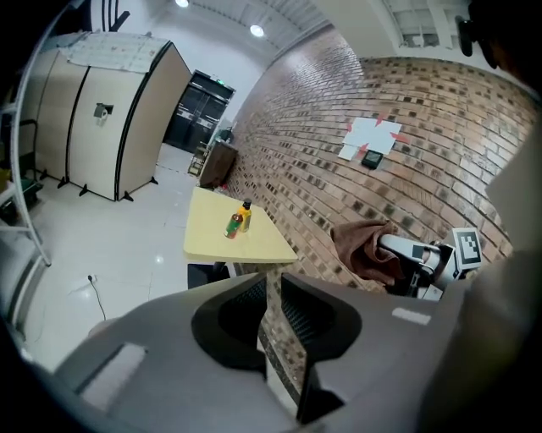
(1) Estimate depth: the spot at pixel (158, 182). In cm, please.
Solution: about 180.4 centimeters
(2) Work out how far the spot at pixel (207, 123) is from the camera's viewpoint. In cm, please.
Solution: about 391.9 centimeters
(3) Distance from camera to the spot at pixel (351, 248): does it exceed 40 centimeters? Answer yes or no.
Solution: no
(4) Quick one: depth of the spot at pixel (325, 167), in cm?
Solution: about 74.6 centimeters
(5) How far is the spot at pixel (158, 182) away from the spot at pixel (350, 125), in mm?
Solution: about 2787 millimeters
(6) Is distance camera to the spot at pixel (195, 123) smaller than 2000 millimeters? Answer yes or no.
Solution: no
